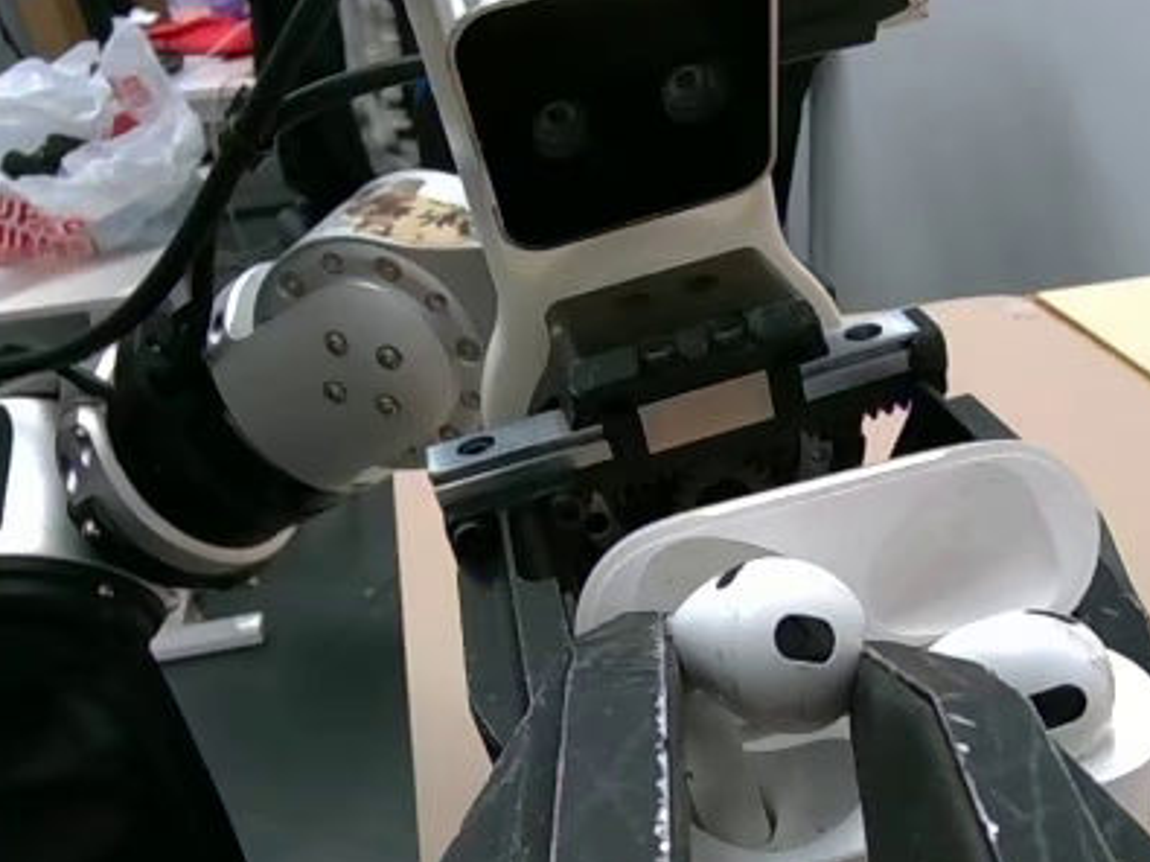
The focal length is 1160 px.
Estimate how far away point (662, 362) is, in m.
0.15
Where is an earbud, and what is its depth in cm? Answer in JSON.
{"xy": [1049, 656], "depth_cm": 10.5}
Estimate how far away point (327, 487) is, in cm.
27.7
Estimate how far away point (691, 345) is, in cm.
15.3
